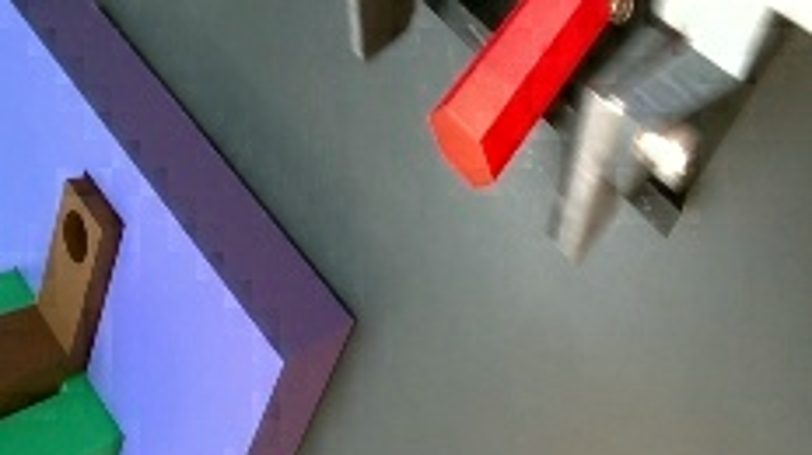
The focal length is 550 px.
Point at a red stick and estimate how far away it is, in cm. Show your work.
Pixel: (537, 47)
Edge pixels: (506, 18), (576, 70)
Span in pixels = √((576 − 506)² + (70 − 18)²) = 87 px
Real span ≈ 2.3 cm
Distance from the camera = focal length × real span / span in pixels = 550 × 2.3 / 87 = 14.5 cm
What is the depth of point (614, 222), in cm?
20.9
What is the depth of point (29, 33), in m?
0.270
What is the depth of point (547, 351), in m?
0.226
